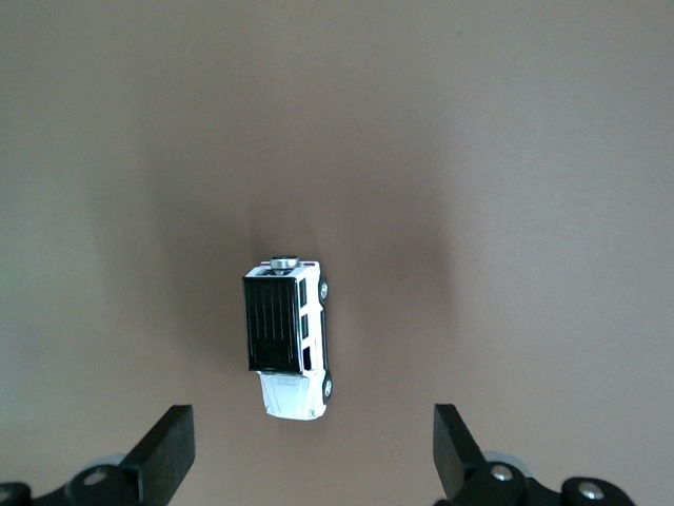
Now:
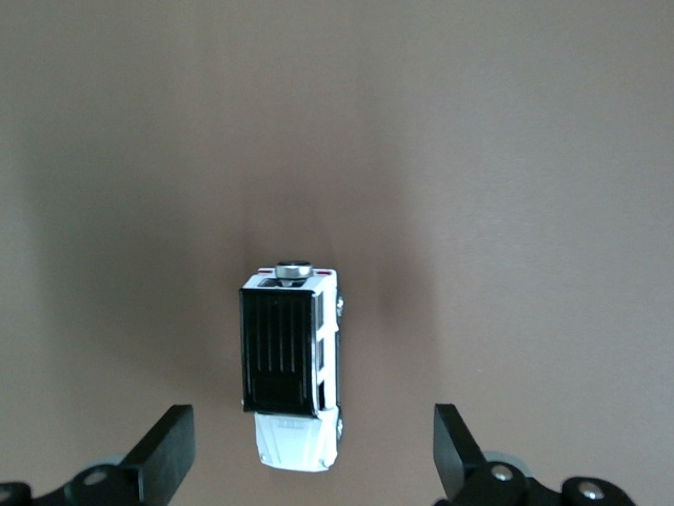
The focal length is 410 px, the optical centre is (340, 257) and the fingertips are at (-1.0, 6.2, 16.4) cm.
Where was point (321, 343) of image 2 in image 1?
[305, 318]
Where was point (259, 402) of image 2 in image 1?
[259, 363]
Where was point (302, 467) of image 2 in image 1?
[297, 416]
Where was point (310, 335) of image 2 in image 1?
[293, 312]
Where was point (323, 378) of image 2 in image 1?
[308, 345]
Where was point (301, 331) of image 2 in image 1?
[287, 309]
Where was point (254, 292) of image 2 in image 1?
[252, 279]
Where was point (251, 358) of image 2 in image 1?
[252, 330]
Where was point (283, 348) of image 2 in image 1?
[275, 322]
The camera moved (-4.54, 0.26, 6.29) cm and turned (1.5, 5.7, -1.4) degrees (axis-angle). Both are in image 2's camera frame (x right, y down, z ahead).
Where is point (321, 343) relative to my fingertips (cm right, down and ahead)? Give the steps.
In image 1: (305, 318)
Lens distortion: small
With the camera's turn undone = (305, 318) rotated by (-1.5, -5.7, 1.4) degrees = (262, 329)
Shift in x = 262 - 321 = -59 px
Pixels from centre = 262 - 340 = -78 px
Depth = (focal length * move right - pixels from centre * move ahead) / shift = (410 * (-4.54) - (-78) * 6.29) / (-59) = (-1861.4 - (-490.62)) / (-59) = -1370.78 / (-59) = 23.2 cm
Right of the camera = (x - centre x) * depth / focal length = (321 - 340) * 23.2 / 410 = -1.1 cm
Down from the camera = (y - centre y) * depth / focal length = (343 - 257) * 23.2 / 410 = 4.9 cm
From the fingertips = (right, down, depth) - fingertips = (-1.1, 4.9, 23.2) - (-1.0, 6.2, 16.4) = (-0.1, -1.3, 6.8) cm
Would the fingertips close on that exact spot? no
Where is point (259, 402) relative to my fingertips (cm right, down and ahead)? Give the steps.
In image 1: (259, 363)
Lens distortion: small
With the camera's turn undone = (259, 363) rotated by (-1.5, -5.7, 1.4) degrees = (212, 375)
Shift in x = 212 - 259 = -47 px
Pixels from centre = 212 - 340 = -128 px
Depth = (focal length * move right - pixels from centre * move ahead) / shift = (410 * (-4.54) - (-128) * 6.29) / (-47) = (-1861.4 - (-805.12)) / (-47) = -1056.28 / (-47) = 22.5 cm
Right of the camera = (x - centre x) * depth / focal length = (259 - 340) * 22.5 / 410 = -4.4 cm
Down from the camera = (y - centre y) * depth / focal length = (402 - 257) * 22.5 / 410 = 8.0 cm
From the fingertips = (right, down, depth) - fingertips = (-4.4, 8.0, 22.5) - (-1.0, 6.2, 16.4) = (-3.4, 1.8, 6.1) cm
Would the fingertips close on that exact spot? no
